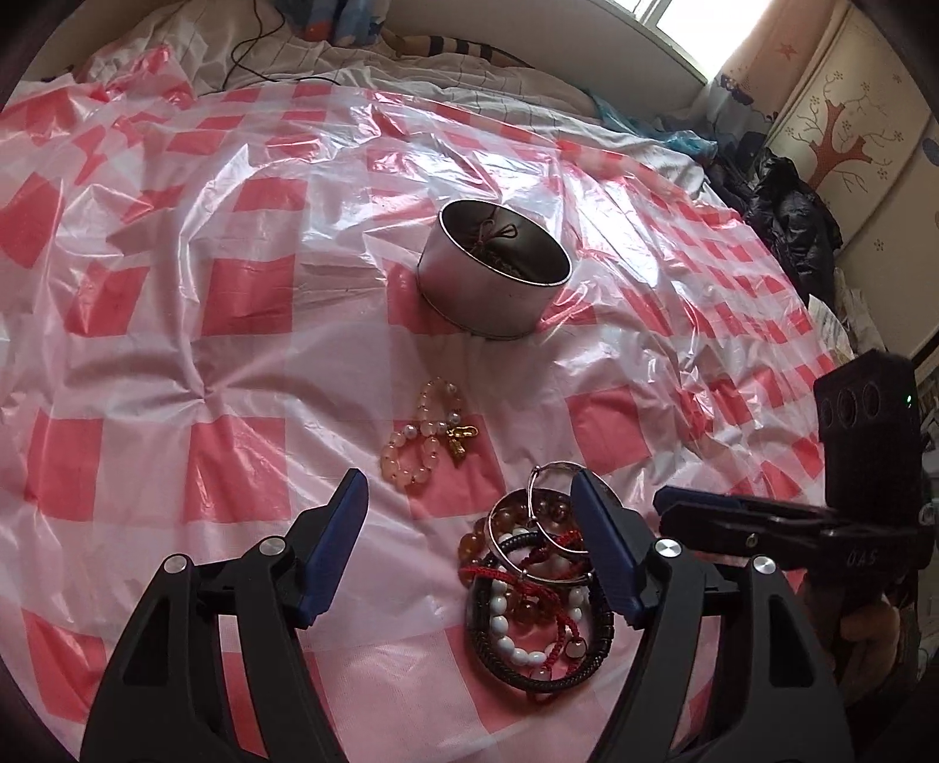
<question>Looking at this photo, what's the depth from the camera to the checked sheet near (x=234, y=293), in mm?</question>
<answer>178 mm, roughly.</answer>
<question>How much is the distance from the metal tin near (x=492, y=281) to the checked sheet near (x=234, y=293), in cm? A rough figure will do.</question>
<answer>roughly 15 cm</answer>
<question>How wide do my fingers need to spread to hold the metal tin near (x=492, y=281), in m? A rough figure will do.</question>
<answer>I'd estimate 0.09 m.</answer>
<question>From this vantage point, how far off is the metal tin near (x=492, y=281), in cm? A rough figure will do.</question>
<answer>Looks like 20 cm.</answer>
